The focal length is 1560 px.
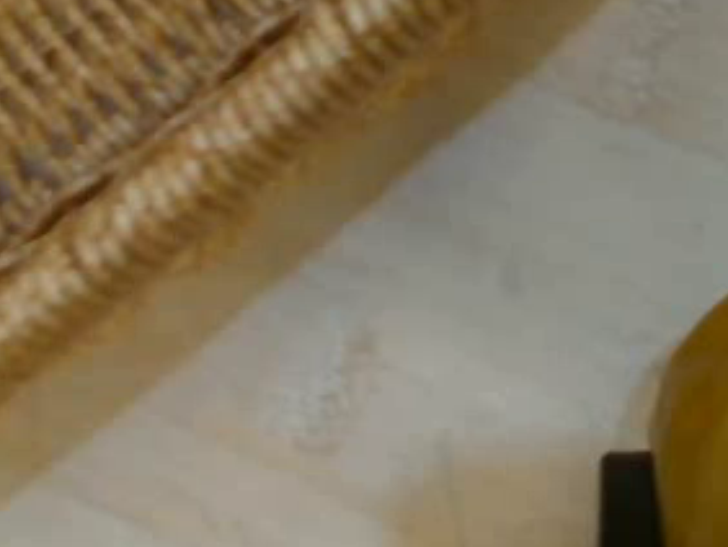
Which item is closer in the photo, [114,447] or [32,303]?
[32,303]

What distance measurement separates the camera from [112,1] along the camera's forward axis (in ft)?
0.92

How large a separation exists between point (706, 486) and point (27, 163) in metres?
0.16

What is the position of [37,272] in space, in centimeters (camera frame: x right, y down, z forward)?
(-4.0, 0.0, 19.8)

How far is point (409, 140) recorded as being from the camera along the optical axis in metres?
0.27

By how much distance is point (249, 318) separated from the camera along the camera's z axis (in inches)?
10.71

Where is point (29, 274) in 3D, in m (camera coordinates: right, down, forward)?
(-0.041, 0.000, 0.198)

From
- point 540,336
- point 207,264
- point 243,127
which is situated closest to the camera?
point 243,127

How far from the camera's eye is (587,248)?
0.833ft

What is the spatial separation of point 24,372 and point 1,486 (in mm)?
82

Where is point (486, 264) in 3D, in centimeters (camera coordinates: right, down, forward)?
(2.0, -0.1, 25.9)

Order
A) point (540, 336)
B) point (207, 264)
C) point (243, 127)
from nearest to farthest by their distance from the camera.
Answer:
point (243, 127), point (540, 336), point (207, 264)

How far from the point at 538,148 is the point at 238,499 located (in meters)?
0.08

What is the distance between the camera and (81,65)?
28.1cm

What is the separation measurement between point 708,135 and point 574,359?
0.141 ft

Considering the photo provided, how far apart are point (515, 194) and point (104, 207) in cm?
8.5

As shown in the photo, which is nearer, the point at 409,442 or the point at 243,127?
the point at 243,127

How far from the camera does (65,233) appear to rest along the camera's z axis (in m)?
0.20

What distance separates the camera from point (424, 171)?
0.27 meters

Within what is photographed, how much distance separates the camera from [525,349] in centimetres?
25.4

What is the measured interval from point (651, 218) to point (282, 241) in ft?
0.21

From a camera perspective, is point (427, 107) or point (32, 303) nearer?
point (32, 303)

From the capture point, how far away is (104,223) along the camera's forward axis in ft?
0.64
